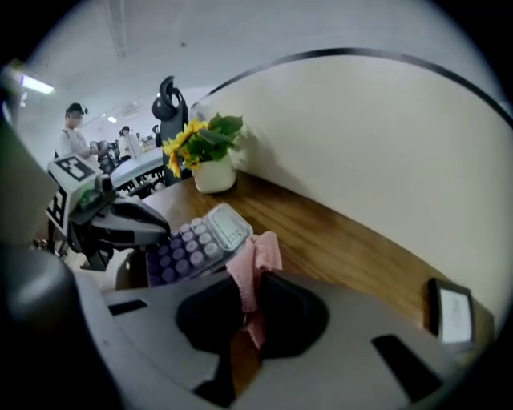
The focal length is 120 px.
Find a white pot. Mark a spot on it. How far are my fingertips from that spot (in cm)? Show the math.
Where the fingertips would meet: pixel (249, 263), depth ≈ 10.7 cm
White pot: pixel (214, 175), depth ≈ 26.7 cm
Forward = object depth - fingertip depth = 26.7 - 10.7 = 16.0 cm
Right of the fingertips ≈ -9.2 cm
Down from the fingertips ≈ -12.5 cm
Total distance = √(forward² + right² + down²) = √(16.0² + (-9.2)² + (-12.5)²) = 22.3 cm
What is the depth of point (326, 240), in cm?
16.6
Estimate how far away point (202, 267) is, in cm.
12.6
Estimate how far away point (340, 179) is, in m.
0.183
